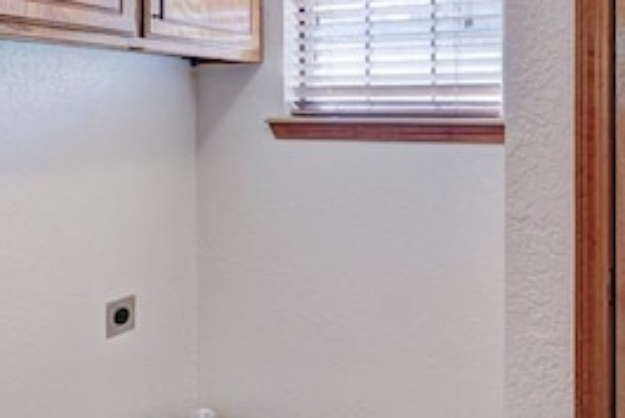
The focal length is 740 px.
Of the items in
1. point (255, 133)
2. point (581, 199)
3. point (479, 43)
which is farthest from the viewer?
point (255, 133)

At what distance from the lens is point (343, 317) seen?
2468mm

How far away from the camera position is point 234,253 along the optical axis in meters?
2.66

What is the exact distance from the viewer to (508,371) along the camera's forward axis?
3.90ft

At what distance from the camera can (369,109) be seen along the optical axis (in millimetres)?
2355

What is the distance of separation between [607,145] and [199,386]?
206 centimetres

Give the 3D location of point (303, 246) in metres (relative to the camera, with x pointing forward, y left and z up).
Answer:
(2.51, 0.02, -0.12)

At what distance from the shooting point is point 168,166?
102 inches

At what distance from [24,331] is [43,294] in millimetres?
106

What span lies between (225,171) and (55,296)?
0.67m

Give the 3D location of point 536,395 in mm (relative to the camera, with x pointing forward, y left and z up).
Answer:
(1168, -357, -291)

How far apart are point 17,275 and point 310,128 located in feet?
3.01

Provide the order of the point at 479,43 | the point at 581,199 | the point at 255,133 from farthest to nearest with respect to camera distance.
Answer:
1. the point at 255,133
2. the point at 479,43
3. the point at 581,199

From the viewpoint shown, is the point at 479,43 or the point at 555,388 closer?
the point at 555,388

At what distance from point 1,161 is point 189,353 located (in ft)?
3.31

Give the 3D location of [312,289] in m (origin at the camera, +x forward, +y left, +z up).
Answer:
(2.51, -0.01, -0.26)

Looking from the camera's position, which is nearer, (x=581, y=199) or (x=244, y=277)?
(x=581, y=199)

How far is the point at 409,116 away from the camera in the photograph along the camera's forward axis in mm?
2272

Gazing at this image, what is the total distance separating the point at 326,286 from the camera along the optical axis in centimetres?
248

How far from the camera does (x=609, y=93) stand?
1036 mm

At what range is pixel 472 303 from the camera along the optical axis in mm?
2220

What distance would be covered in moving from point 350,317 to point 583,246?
1.43 metres

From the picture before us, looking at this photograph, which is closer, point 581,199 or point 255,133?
point 581,199
